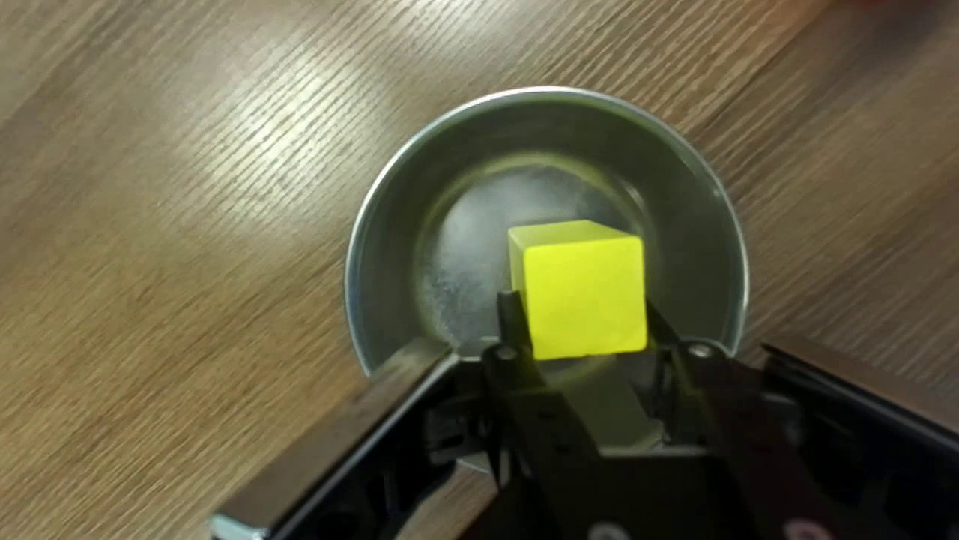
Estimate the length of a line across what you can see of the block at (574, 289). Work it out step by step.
Physical size ≈ 3.3 cm
Opposite edges: (519, 294), (645, 284)
Size in the image = √((645 − 519)² + (294 − 284)²) = 126 px
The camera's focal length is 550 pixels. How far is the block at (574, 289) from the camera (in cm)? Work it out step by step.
Depth = focal length × physical size ÷ size in the image = 550 × 3.3 ÷ 126 = 14.4 cm
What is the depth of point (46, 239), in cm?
22.2
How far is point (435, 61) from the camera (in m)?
0.207
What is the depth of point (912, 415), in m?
0.103
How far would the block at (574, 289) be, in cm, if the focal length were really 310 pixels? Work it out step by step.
Depth = focal length × physical size ÷ size in the image = 310 × 3.3 ÷ 126 = 8.1 cm
